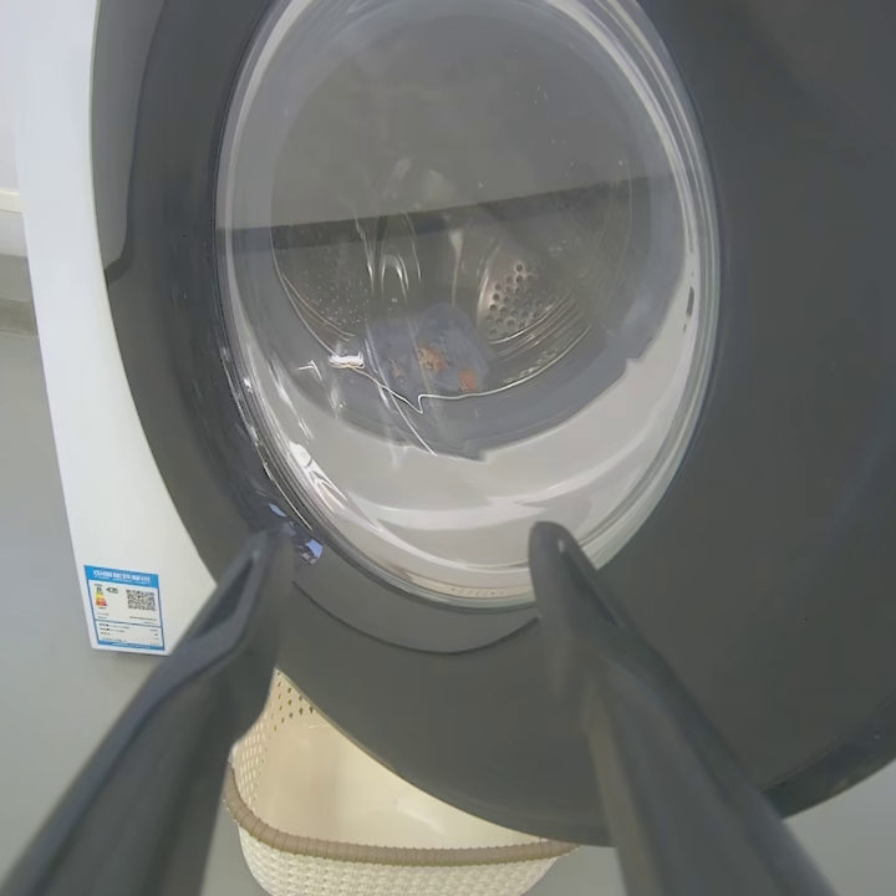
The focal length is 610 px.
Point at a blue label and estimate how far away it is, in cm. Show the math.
Location: (127, 609)
Edges: (90, 613), (162, 605)
Size in pixels = √((162 − 90)² + (613 − 605)²) = 72 px
True size ≈ 6.8 cm
Distance from the camera = focal length × true size ÷ size in pixels = 610 × 6.8 ÷ 72 = 57.6 cm
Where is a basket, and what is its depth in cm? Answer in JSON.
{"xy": [330, 821], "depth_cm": 50.7}
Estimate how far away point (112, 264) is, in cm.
37.5
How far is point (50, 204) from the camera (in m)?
0.39
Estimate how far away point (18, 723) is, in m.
0.53
